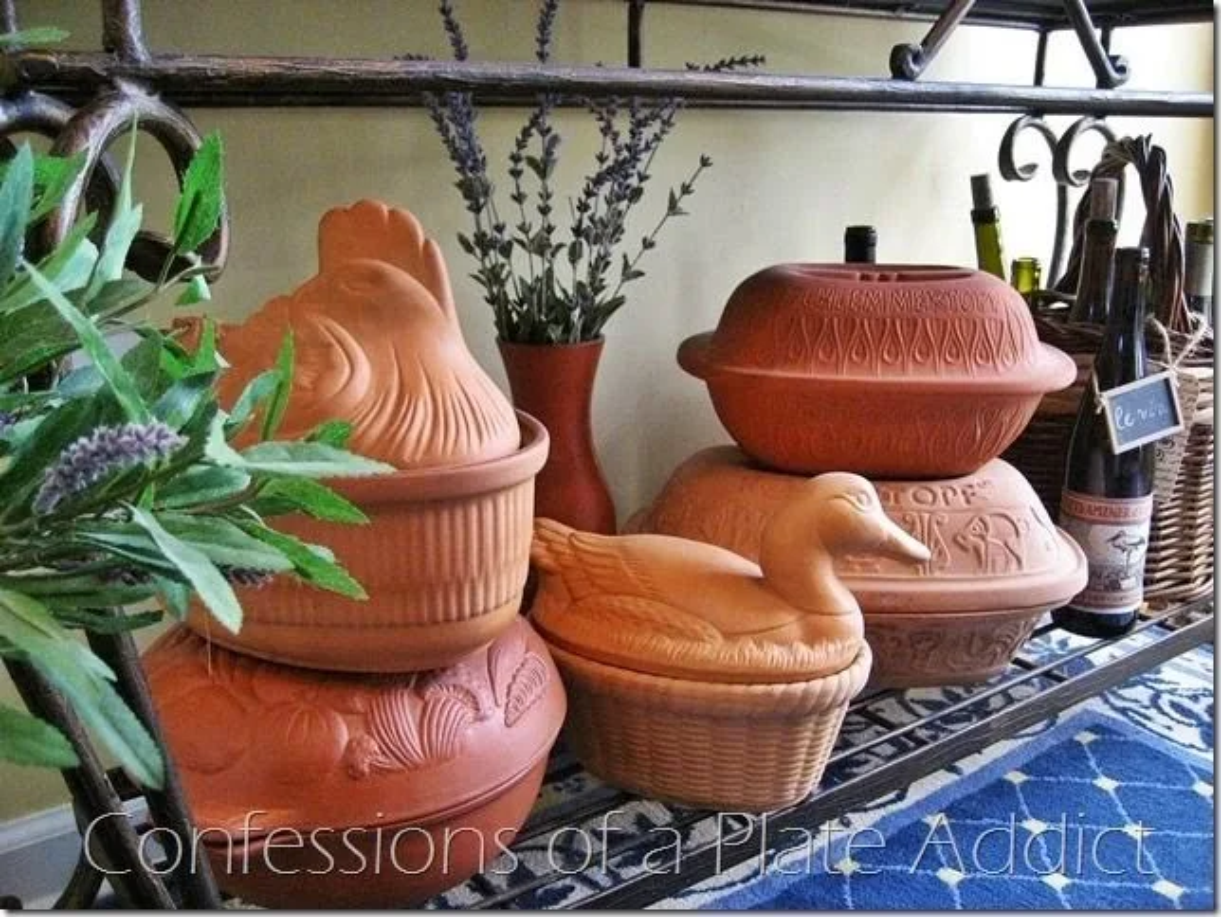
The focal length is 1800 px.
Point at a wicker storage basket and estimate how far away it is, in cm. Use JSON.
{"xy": [1079, 341], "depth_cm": 159.4}
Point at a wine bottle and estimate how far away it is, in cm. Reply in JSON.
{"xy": [1110, 476], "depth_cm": 153.7}
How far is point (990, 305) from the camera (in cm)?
135.8
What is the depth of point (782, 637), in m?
1.202
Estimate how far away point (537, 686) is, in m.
1.174
